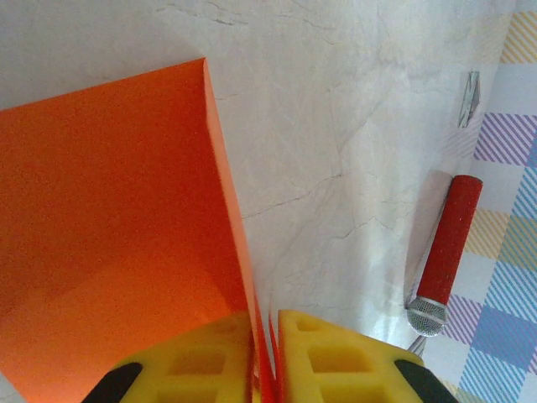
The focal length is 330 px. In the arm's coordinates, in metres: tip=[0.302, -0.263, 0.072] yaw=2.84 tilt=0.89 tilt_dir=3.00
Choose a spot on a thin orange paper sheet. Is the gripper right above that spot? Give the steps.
Thin orange paper sheet: pixel (123, 256)
Where the gripper would land: (163, 271)
Error right in the image: about -0.013 m
Error up in the image: about 0.012 m
Image right, in the arm's axes = (cos(yaw), sin(yaw)) = (cos(2.84), sin(2.84)) = (-0.955, 0.297)
Image up, in the arm's axes = (-sin(yaw), cos(yaw)) = (-0.297, -0.955)
Move = error right * image right + error up * image up = -0.013 * (-0.955, 0.297) + 0.012 * (-0.297, -0.955) = (0.009, -0.015) m
New position = tip + move = (0.302, -0.263) + (0.009, -0.015) = (0.311, -0.278) m
Length of the move = sqrt(0.009^2 + (-0.015)^2) = 0.017 m
Lined up (within 0.02 m)? 0.017 < 0.02, so yes
